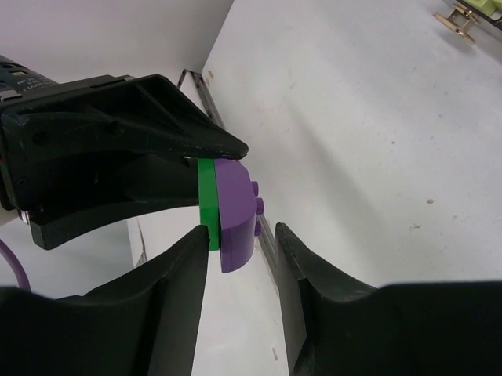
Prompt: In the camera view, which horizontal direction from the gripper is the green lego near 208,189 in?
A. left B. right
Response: A.

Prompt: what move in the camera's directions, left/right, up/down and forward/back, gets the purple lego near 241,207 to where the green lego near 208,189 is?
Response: left 1.8 centimetres / up 0.9 centimetres / forward 1.0 centimetres

